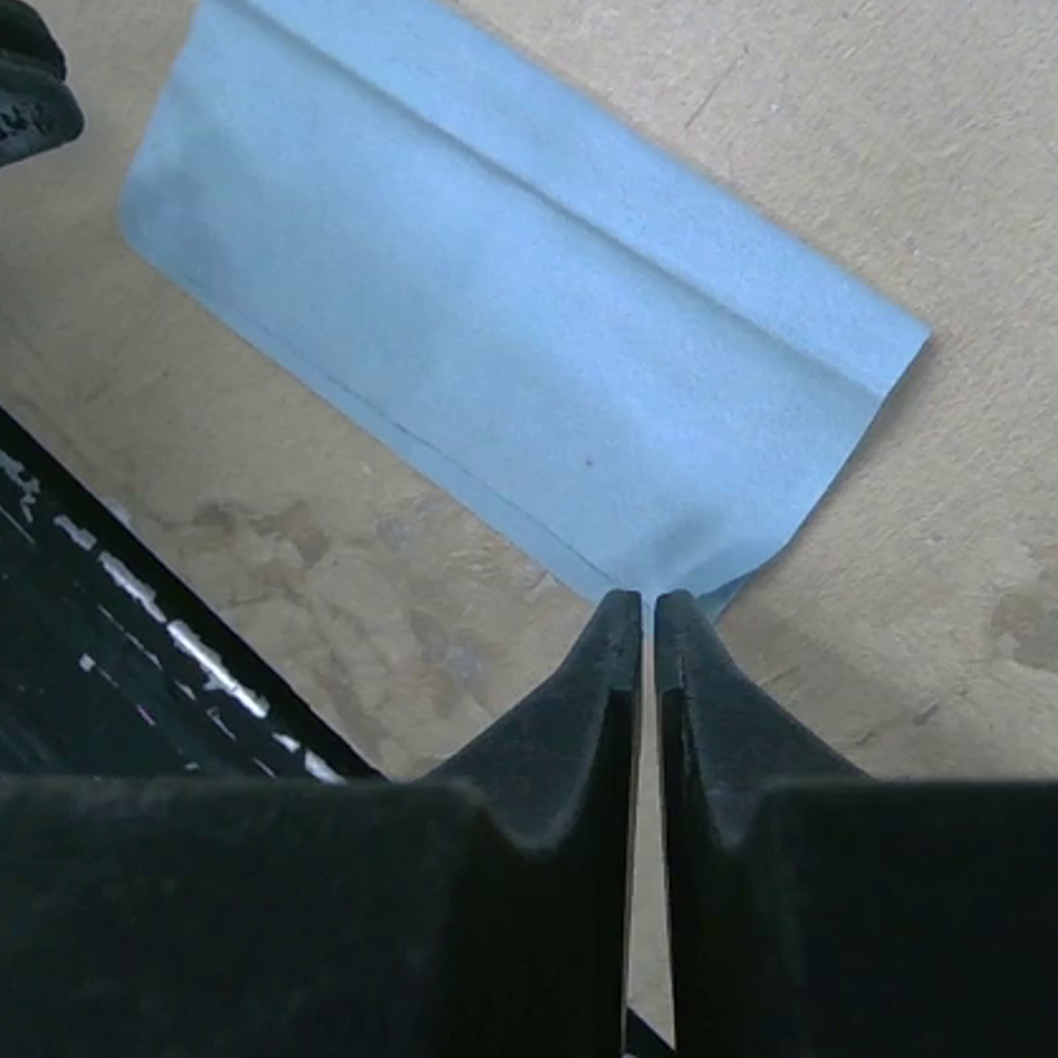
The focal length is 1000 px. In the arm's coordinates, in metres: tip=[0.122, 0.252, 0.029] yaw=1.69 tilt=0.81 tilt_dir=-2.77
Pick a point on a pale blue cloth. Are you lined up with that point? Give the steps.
Pale blue cloth: at (592, 342)
Spot straight below the gripper: (678, 586)
Offset right in the picture ≈ -0.014 m
Offset up in the picture ≈ 0.041 m
Picture right, in the arm's axes = (cos(yaw), sin(yaw)) = (cos(1.69), sin(1.69)) = (-0.119, 0.993)
Picture up, in the arm's axes = (-sin(yaw), cos(yaw)) = (-0.993, -0.119)
Move = offset right * picture right + offset up * picture up = -0.014 * (-0.119, 0.993) + 0.041 * (-0.993, -0.119) = (-0.039, -0.019) m
Goal = tip + move = (0.122, 0.252) + (-0.039, -0.019) = (0.083, 0.233) m
Length of the move = sqrt((-0.039)^2 + (-0.019)^2) = 0.043 m
Lined up (within 0.02 m)? 0.043 >= 0.02, so no
